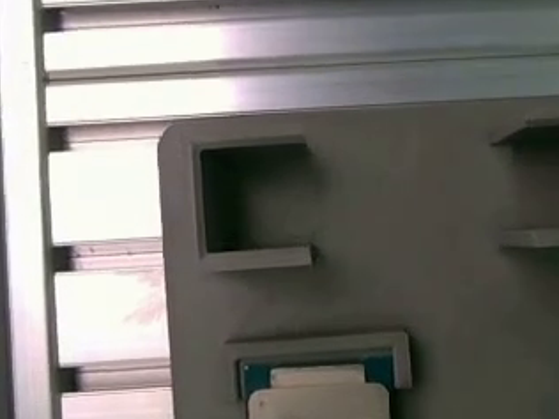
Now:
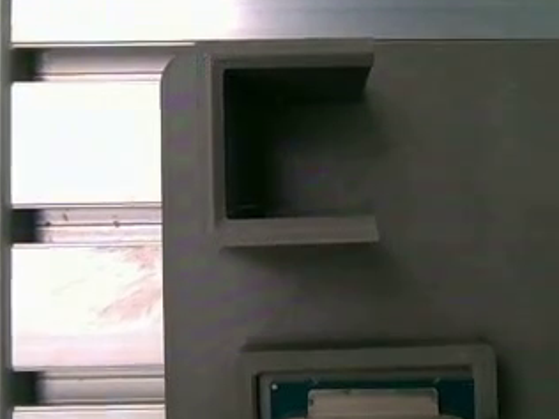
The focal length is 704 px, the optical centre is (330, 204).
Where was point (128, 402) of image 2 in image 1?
[144, 386]
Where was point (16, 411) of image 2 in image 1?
[63, 396]
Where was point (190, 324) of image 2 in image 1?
[189, 326]
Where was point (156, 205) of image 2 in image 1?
[158, 240]
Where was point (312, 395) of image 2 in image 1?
[273, 372]
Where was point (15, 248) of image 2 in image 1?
[56, 276]
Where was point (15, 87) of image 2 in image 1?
[50, 156]
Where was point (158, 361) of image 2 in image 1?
[165, 355]
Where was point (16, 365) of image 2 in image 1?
[62, 363]
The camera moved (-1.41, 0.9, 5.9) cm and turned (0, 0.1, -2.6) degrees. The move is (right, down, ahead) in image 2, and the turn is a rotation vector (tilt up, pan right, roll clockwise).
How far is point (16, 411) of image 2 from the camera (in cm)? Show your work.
Same point in image 1: (63, 396)
Lens distortion: small
Corrected for the turn = (63, 396) rotated by (0, -0.1, 2.6) degrees = (53, 384)
Shift in x = 53 − 16 = 37 px
Pixels from centre = 53 − 330 = -277 px
Depth = (focal length × move right − pixels from centre × move ahead) / shift = (704 × (-1.41) − (-277) × 5.9) / 37 = (-992.64 − (-1634.3)) / 37 = 641.66 / 37 = 17.3 cm
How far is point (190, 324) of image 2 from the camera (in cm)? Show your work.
Same point in image 1: (189, 326)
Lens distortion: small
Corrected for the turn = (189, 326) rotated by (0, -0.1, 2.6) degrees = (182, 319)
Shift in x = 182 − 190 = -8 px, too small to triangulate
Estimated depth ≈ 16.5 cm
